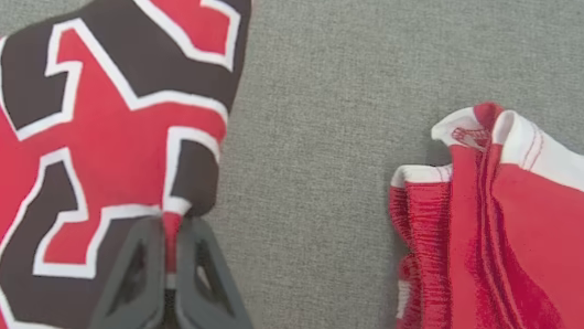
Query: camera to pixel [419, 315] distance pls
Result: Approx. 22.7 cm.
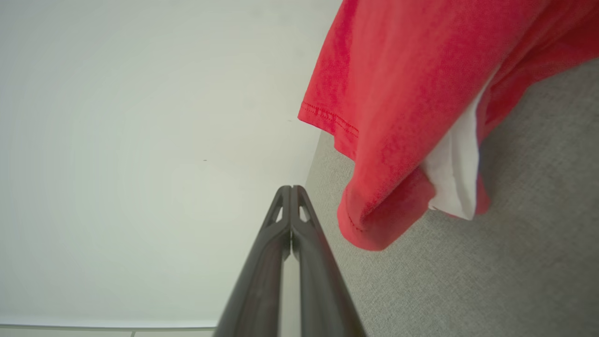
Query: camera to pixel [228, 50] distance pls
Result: Approx. 46.1 cm.
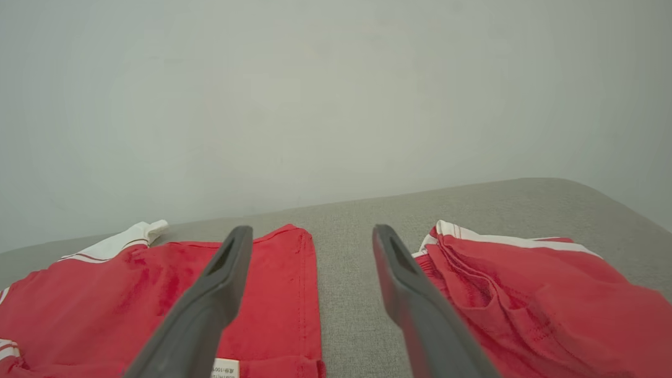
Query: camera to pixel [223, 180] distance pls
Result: Approx. 61.3 cm.
